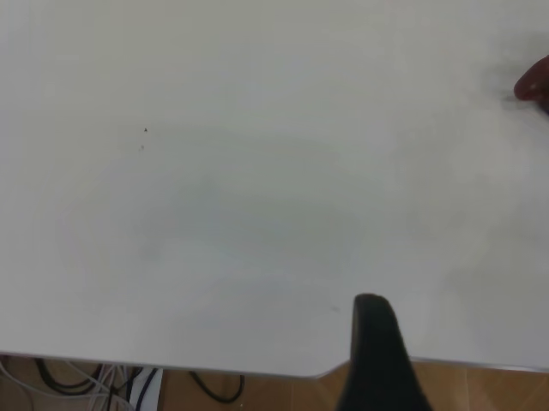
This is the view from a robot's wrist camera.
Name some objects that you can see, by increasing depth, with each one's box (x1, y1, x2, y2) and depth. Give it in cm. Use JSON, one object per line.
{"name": "black cable", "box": [35, 359, 102, 396], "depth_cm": 128.8}
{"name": "white cable", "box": [117, 366, 128, 384], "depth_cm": 130.1}

